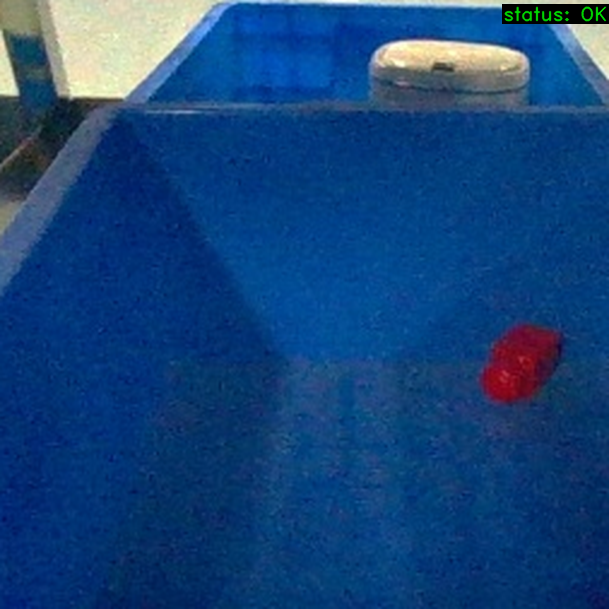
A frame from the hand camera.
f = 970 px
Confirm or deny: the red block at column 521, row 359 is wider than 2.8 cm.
yes

